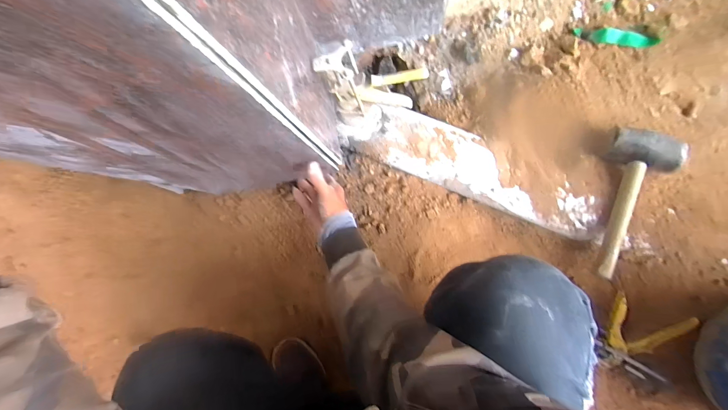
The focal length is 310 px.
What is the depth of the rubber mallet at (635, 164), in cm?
57.4
